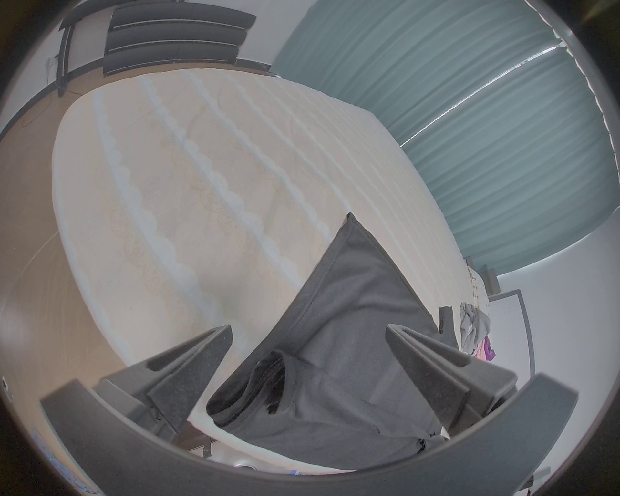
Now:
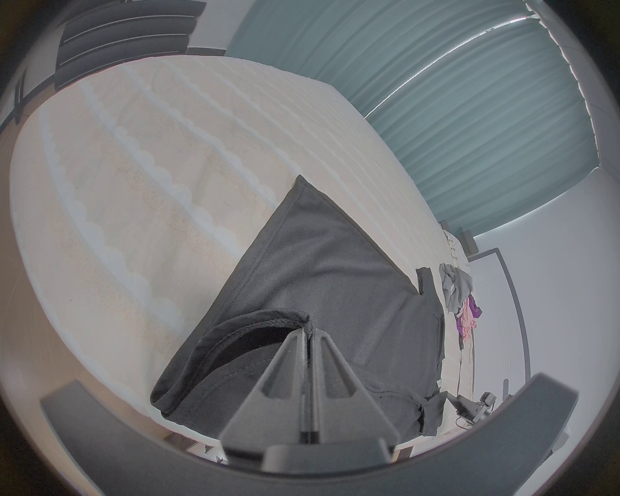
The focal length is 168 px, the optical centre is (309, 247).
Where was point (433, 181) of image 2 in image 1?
[461, 215]
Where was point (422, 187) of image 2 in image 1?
[451, 220]
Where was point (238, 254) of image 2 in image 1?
[298, 284]
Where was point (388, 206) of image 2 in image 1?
[420, 243]
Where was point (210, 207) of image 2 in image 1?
[277, 238]
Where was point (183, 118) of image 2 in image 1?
[251, 143]
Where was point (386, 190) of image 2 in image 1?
[419, 226]
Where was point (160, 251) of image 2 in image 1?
[232, 275]
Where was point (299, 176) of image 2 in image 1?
[350, 214]
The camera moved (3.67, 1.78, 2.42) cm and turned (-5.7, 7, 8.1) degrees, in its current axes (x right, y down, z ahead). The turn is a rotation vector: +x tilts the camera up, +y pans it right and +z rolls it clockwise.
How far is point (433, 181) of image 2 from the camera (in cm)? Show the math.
Match in image 1: (461, 215)
Lens distortion: too large to triangulate
Estimated depth: about 131.2 cm
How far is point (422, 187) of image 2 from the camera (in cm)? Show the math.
Match in image 1: (451, 220)
Lens distortion: too large to triangulate
Estimated depth: about 140.0 cm
